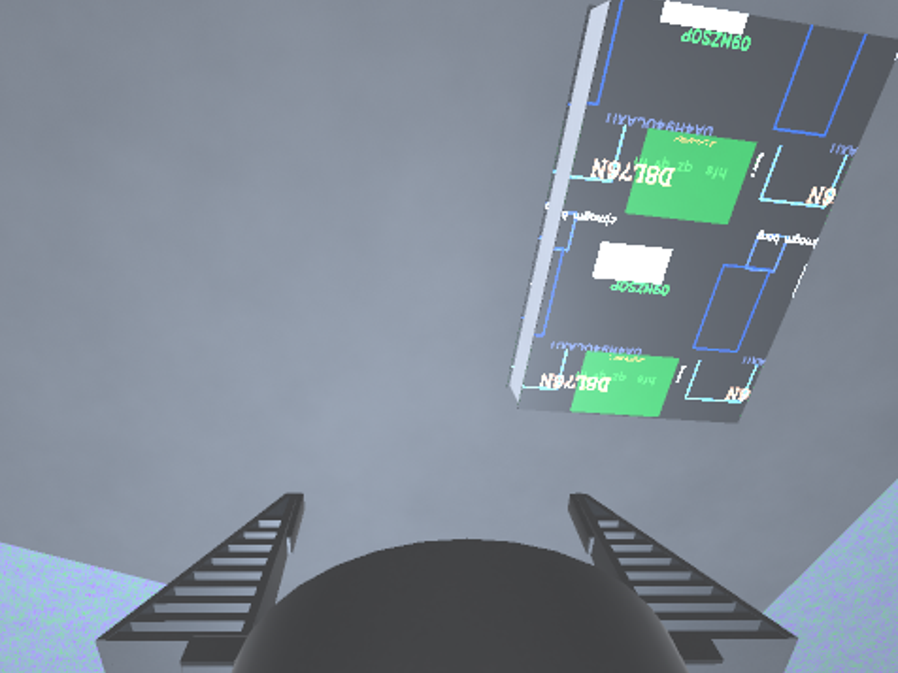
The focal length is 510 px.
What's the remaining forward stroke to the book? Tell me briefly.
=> 15.3 cm.
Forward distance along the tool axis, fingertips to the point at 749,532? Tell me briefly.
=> 19.6 cm ahead.
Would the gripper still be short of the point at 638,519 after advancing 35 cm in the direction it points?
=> No
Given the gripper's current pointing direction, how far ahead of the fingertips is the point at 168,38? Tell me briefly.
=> Around 16.4 cm forward.
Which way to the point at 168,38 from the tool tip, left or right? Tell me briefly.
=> Easy: left.
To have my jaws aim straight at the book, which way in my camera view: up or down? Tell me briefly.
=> Up, in the image.
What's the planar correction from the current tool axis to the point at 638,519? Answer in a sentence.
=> Slide 17.0 cm right and 17.7 cm down.
